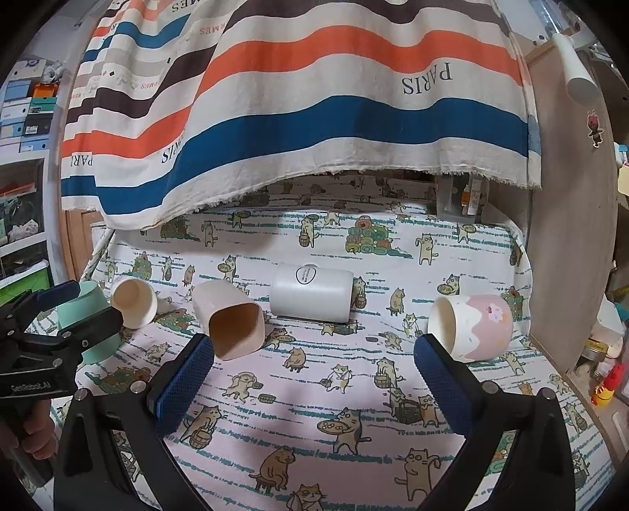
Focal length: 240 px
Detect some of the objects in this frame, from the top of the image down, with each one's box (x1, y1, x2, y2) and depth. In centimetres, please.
white cylindrical container: [270, 263, 353, 323]; 31.9 cm
beige square cup: [110, 275, 158, 329]; 32.5 cm
beige square cup: [192, 280, 265, 360]; 30.7 cm
pink and white cup: [427, 295, 513, 363]; 20.8 cm

